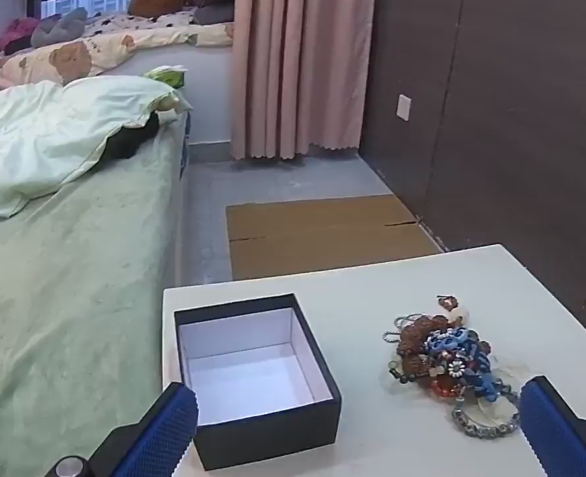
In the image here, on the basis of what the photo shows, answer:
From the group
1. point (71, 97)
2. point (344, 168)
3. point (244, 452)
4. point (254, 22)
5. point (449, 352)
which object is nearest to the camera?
point (244, 452)

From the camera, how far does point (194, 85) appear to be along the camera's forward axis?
174.3cm

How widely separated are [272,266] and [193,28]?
115.9 centimetres

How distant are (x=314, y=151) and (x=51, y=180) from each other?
5.203 ft

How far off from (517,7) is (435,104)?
50.3 centimetres

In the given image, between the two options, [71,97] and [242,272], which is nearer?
[71,97]

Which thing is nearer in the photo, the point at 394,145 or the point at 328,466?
the point at 328,466

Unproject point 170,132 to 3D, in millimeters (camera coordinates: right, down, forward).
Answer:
(-320, -269, 985)

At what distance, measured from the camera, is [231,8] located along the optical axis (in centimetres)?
166.2

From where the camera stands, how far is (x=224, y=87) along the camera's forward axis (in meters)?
1.775

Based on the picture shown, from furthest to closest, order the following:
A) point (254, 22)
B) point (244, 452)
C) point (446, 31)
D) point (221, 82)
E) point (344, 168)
point (344, 168), point (221, 82), point (254, 22), point (446, 31), point (244, 452)

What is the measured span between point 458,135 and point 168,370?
1.141 metres

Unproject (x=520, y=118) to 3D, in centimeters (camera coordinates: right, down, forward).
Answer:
(57.0, -32.2, 89.4)

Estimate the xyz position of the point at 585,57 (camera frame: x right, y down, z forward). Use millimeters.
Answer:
(607, -412, 646)

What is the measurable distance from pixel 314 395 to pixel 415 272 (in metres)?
0.228

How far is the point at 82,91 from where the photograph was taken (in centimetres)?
88.6

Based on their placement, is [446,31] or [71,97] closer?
[71,97]

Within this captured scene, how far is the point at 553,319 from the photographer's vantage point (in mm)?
394

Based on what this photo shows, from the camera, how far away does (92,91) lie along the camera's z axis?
2.759ft

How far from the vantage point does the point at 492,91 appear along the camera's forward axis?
3.233ft

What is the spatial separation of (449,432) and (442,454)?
0.024 meters

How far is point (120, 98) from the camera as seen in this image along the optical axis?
2.701 ft

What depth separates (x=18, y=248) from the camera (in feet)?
1.697
